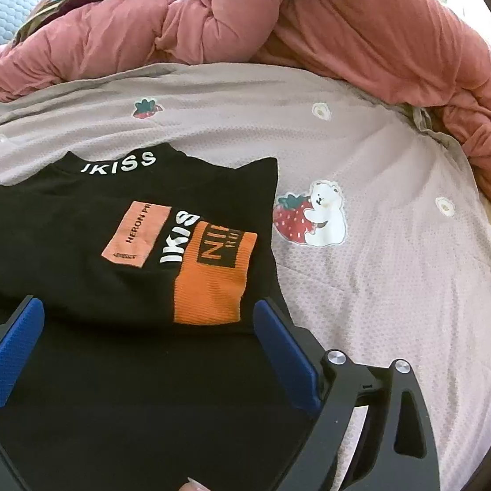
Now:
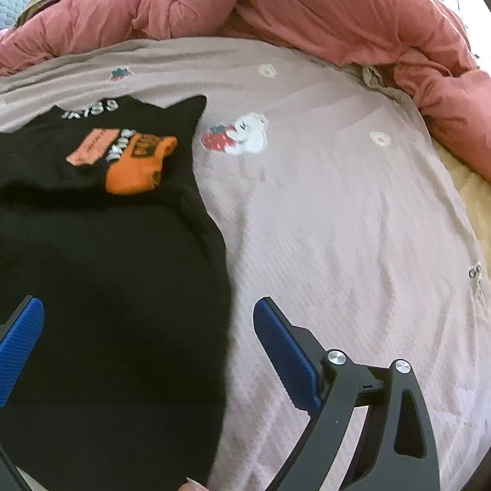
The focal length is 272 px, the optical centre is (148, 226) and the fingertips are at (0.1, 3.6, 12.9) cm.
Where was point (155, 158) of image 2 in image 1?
[237, 269]
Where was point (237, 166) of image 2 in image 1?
[322, 265]
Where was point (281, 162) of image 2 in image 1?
[368, 258]
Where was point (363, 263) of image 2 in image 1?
[438, 376]
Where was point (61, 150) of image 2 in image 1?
[89, 233]
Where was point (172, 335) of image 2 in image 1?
out of view
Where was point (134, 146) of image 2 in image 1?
[201, 244]
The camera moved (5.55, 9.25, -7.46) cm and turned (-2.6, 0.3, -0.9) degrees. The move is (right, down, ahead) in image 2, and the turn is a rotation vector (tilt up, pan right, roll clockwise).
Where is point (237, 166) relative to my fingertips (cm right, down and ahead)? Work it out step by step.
In image 1: (322, 265)
Lens distortion: too large to triangulate
Estimated depth ≈ 27.7 cm
Right of the camera ≈ 9.5 cm
Down from the camera ≈ -6.5 cm
Offset = (right, down, depth) - fingertips = (9.5, -6.5, 27.7) - (0.1, 3.6, 12.9) = (9.4, -10.1, 14.8) cm
Would the fingertips close on that exact spot? no
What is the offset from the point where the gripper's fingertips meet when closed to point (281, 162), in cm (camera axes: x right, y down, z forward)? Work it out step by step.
In image 1: (368, 258)
Lens distortion: too large to triangulate
Estimated depth ≈ 26.3 cm
Right of the camera ≈ 14.3 cm
Down from the camera ≈ -6.9 cm
Offset = (right, down, depth) - fingertips = (14.3, -6.9, 26.3) - (0.1, 3.6, 12.9) = (14.2, -10.5, 13.4) cm
Would the fingertips close on that exact spot? no
